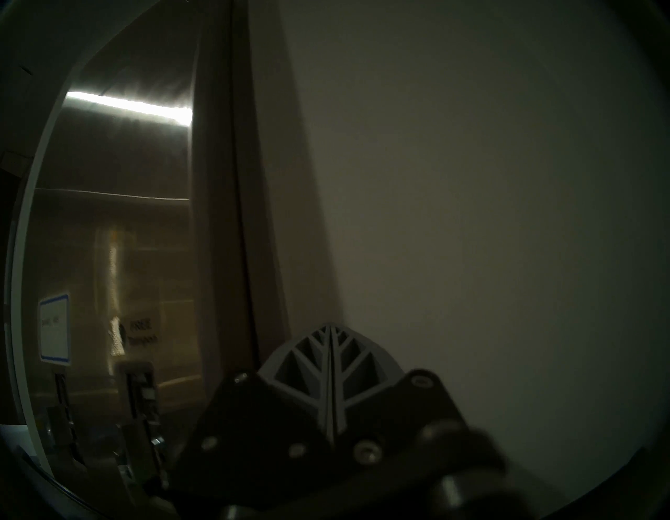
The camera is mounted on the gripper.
Let me know the depth of the spot at pixel x=543, y=314. Roughly is fine.
=> 0.13 m
Of the two, the spot at pixel x=532, y=385 and the spot at pixel x=308, y=101, which one is farther back?
=> the spot at pixel x=308, y=101
Please tell me the depth of the spot at pixel x=407, y=221 as seen from the camera. Roughly is fine.
=> 0.16 m
